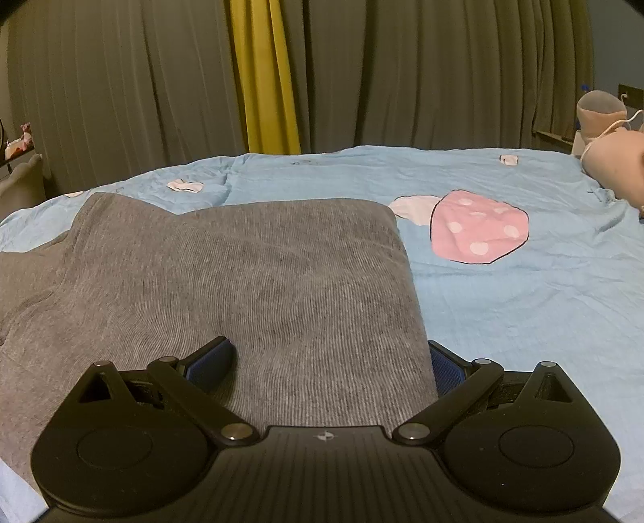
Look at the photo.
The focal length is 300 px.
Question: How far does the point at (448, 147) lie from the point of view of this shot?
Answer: 110.2 cm

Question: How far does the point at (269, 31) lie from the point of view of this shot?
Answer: 83.0 cm

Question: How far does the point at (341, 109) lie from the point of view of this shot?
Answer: 105.4 cm

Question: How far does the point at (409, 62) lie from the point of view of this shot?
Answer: 93.4 cm

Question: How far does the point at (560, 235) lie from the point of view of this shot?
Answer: 21.5 cm

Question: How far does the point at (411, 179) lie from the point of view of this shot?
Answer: 34.8 cm

